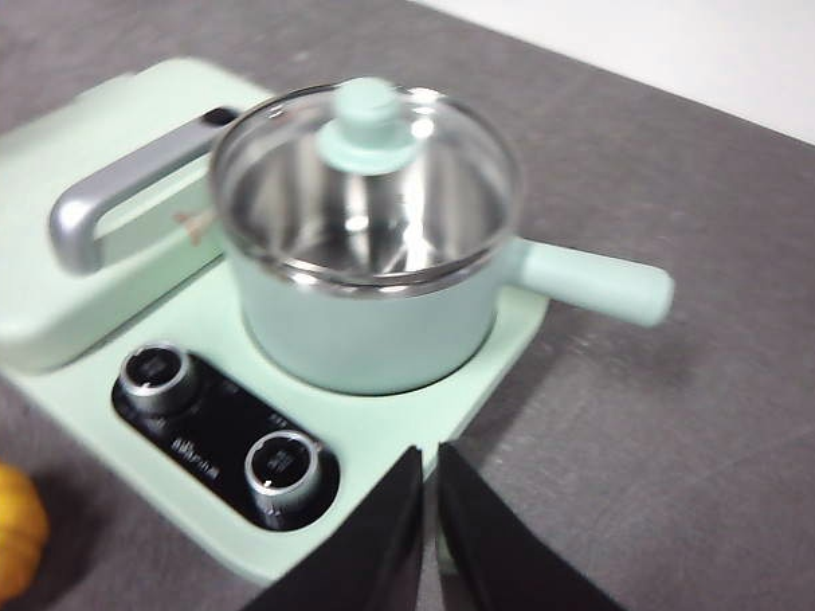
If the knob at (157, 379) and the yellow pumpkin were packed in a box in reverse order from how the photo shows them, which side would the yellow pumpkin be on, left or right?
Answer:
Right
Which direction, right or left, would the yellow pumpkin travel in this view if relocated to the gripper's other side?
Answer:
Right
Which way, left or right, should the view swing so the shot moves off the knob and onto the lid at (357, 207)?
Answer:
Right
Plotting raw top-origin pixel (x, y) centers on a standard y-up chart, which point sits nearer the chart's top, the lid or the knob?
Answer:
The knob
If paint floods the photo upward from the bottom, does the lid stay clear of it longer than the yellow pumpkin?
Answer:
Yes
